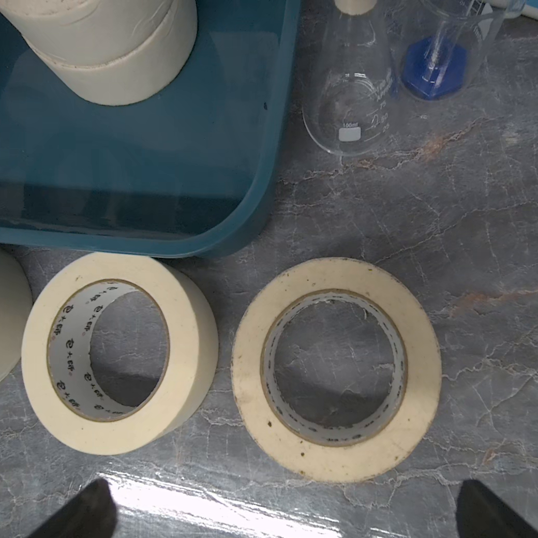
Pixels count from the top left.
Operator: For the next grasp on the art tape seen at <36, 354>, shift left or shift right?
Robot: Confirmed: left.
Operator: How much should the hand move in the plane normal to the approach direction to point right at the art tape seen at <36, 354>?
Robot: It's 15.5 cm to the left and 3.7 cm down in the gripper's frame.
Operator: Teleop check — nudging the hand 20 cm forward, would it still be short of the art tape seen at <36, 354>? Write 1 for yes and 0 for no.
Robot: 0
